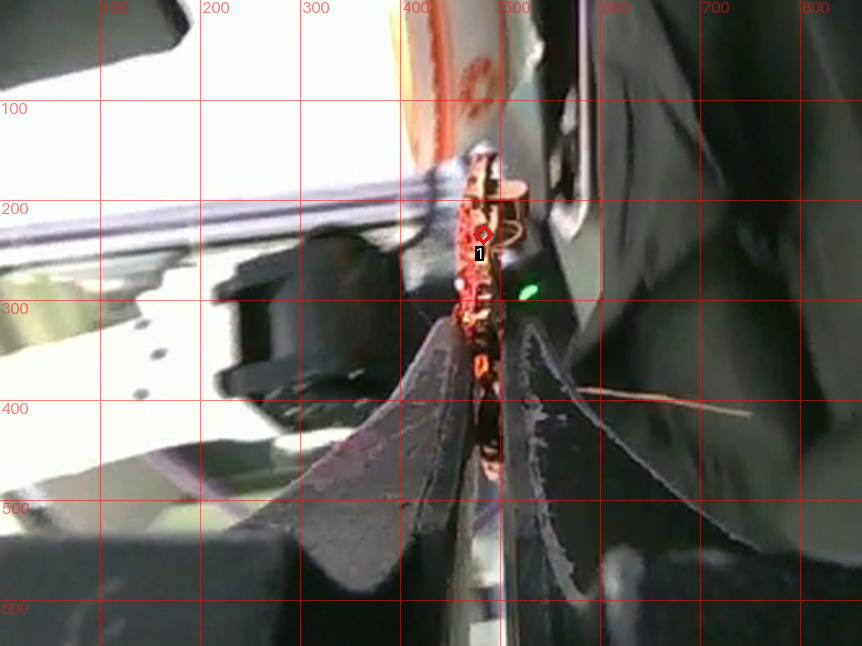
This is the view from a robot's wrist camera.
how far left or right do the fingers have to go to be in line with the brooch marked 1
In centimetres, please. left 0.1
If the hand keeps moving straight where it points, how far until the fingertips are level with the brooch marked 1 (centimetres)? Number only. 0.5
